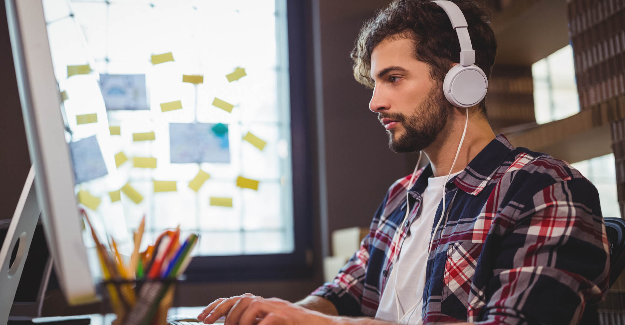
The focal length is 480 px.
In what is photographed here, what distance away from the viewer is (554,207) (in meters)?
0.71

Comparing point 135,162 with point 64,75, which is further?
point 135,162

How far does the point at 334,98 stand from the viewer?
2328mm

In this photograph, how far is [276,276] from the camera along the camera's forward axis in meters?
2.31

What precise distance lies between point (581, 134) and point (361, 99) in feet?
4.01

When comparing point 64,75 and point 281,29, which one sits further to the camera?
point 281,29

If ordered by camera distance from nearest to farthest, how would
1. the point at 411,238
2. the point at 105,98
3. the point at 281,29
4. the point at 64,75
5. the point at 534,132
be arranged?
the point at 64,75 → the point at 411,238 → the point at 534,132 → the point at 105,98 → the point at 281,29

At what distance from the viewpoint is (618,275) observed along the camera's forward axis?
2.40 ft

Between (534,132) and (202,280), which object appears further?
(202,280)

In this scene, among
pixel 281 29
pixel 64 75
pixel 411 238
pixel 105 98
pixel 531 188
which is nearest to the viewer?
pixel 64 75

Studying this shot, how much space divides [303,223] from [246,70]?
2.73 feet

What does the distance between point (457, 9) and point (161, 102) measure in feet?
5.35

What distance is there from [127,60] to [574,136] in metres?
1.94

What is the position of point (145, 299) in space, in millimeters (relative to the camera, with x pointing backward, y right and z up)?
(-411, -144, -119)

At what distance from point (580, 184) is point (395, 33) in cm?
57

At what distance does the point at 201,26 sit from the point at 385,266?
5.88 ft

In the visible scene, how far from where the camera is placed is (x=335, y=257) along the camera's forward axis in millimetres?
2061

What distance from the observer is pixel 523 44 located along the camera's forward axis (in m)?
1.60

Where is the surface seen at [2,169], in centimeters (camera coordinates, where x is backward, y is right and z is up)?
(-203, -132, -3)

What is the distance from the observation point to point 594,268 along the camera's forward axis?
0.66 meters

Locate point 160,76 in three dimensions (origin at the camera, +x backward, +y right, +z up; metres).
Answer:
(-2.31, -0.74, 0.42)

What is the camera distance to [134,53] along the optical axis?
2.31 meters

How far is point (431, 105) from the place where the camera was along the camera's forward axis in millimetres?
1062
